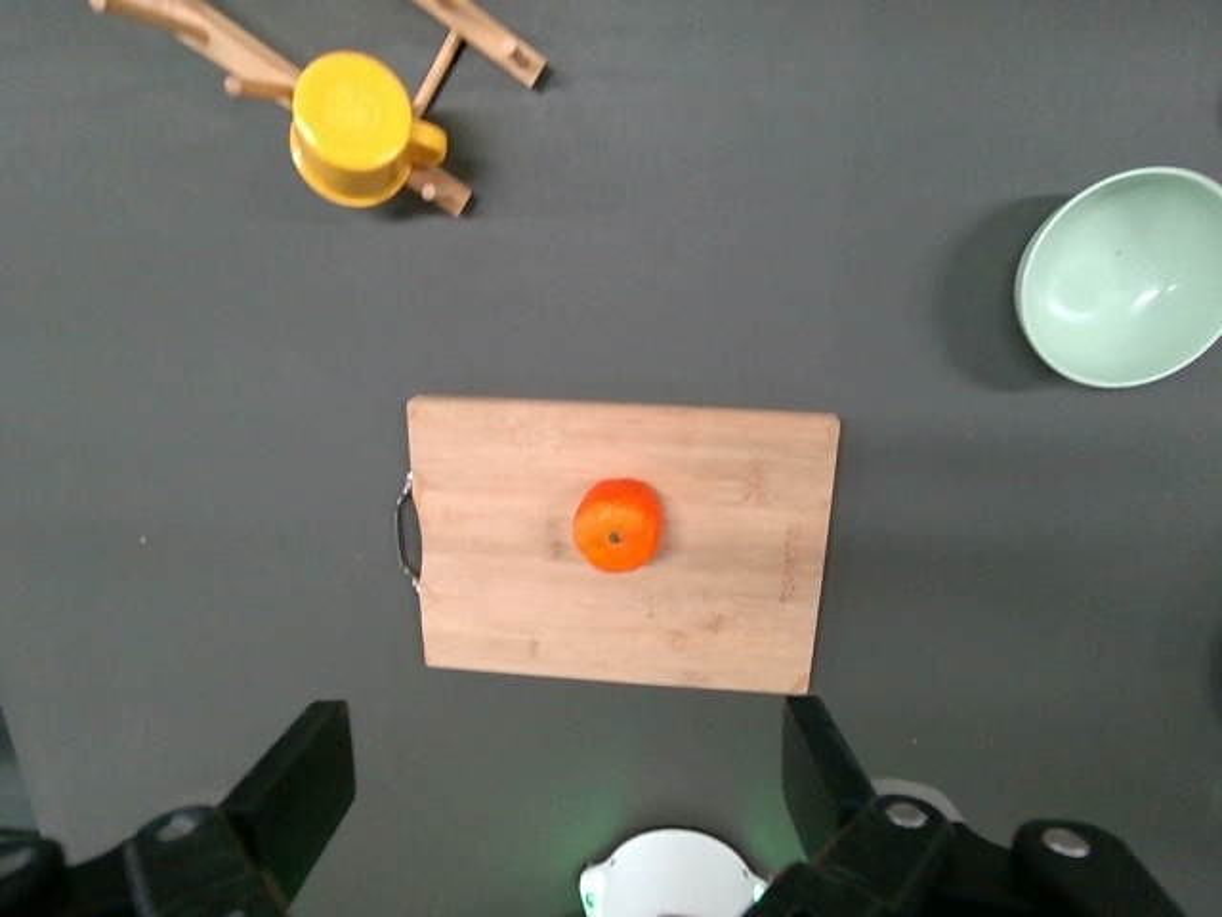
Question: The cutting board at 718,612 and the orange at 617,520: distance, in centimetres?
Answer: 13.7 centimetres

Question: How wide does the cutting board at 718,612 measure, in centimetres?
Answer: 32.4 centimetres

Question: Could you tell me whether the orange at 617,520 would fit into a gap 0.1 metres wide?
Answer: yes

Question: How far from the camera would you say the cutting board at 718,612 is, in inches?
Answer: 23.7 inches

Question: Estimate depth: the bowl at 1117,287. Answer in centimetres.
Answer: 50.5 centimetres

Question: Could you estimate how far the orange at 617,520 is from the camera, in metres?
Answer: 0.528 metres

